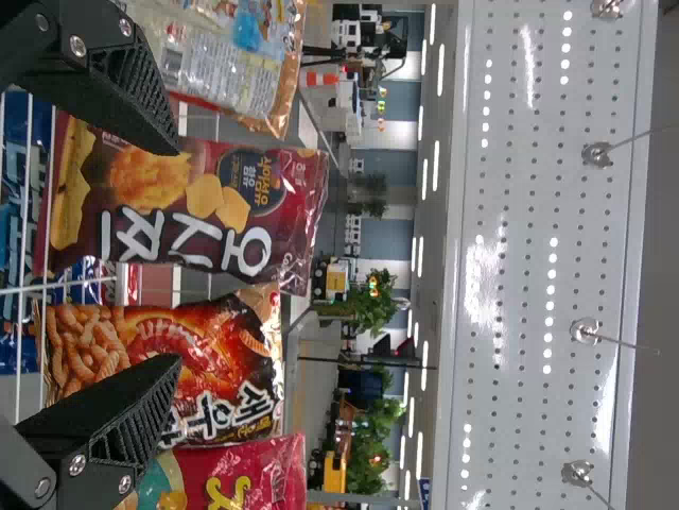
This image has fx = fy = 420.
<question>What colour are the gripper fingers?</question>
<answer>Black</answer>
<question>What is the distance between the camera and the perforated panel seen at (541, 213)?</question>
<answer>16.4 inches</answer>
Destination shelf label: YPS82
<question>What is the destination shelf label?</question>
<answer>YPS82</answer>
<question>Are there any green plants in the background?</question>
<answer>Yes, there are.</answer>
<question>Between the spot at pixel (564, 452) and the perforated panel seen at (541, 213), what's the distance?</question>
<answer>9.6 inches</answer>
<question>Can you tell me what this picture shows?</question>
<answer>A sideways view of colourful snack bags by a wire rack, with black gripper fingers reaching in, a perforated panel to one side and a large indoor space behind.</answer>
